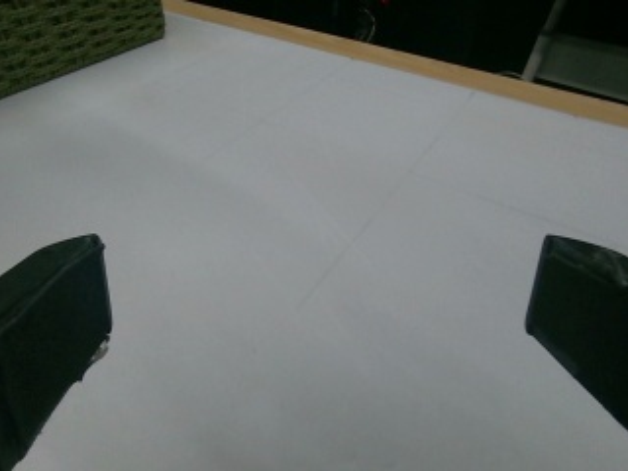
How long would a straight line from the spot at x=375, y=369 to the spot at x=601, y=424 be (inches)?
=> 3.4 inches
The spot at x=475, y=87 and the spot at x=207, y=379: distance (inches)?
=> 14.9 inches
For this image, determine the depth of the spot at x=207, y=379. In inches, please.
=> 6.9 inches
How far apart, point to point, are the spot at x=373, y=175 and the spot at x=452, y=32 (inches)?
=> 60.5 inches
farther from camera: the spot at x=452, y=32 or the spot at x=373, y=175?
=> the spot at x=452, y=32
